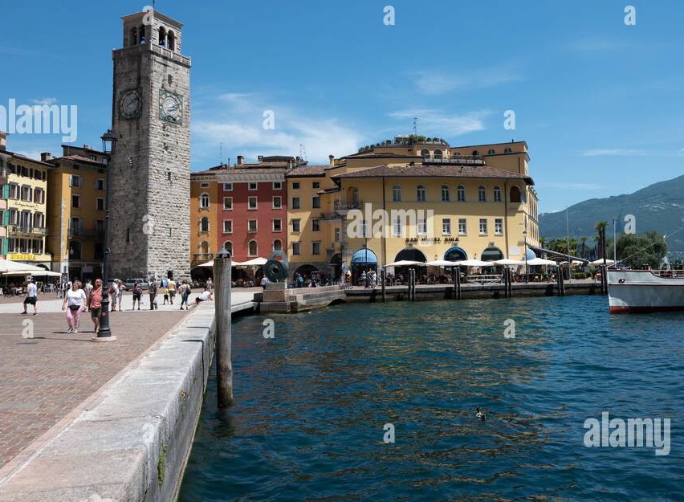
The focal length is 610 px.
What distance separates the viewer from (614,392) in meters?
12.8

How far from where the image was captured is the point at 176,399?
7.96 m

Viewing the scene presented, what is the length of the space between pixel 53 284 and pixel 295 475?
56264 millimetres

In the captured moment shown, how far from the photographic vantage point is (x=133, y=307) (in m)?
31.8

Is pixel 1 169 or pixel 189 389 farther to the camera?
pixel 1 169

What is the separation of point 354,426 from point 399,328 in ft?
52.1

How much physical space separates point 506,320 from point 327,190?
1308 inches

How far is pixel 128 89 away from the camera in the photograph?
5626 cm

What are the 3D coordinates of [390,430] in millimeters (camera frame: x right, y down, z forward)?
(816, 2994, 10036)

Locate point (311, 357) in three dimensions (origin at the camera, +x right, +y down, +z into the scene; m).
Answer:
(-0.90, 3.29, 18.81)

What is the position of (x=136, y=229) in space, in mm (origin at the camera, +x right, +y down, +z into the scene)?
(-18013, -1881, 55262)

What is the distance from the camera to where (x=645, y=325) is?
26278mm

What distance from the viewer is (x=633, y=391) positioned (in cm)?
1276

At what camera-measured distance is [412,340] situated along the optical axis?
22054 millimetres

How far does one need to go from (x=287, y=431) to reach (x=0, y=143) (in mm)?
53346

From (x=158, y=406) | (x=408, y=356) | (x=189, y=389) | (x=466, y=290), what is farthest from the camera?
(x=466, y=290)

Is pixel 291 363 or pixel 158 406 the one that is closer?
pixel 158 406

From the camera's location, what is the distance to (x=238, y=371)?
17.1 metres

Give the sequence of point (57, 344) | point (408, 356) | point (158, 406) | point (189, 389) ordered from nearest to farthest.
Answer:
point (158, 406) < point (189, 389) < point (57, 344) < point (408, 356)

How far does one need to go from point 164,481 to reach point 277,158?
220ft

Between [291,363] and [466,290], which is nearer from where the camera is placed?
[291,363]

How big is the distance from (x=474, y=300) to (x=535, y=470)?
117 ft

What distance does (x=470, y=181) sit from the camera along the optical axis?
175ft
